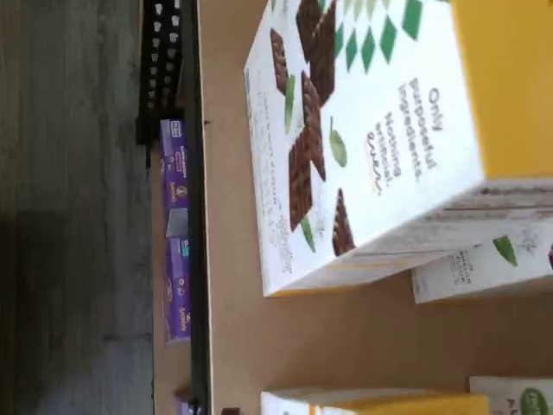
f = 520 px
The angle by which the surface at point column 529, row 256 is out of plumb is 1 degree.
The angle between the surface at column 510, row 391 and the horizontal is 88 degrees.
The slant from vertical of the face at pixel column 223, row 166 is 90 degrees.
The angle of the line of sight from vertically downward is 22 degrees.
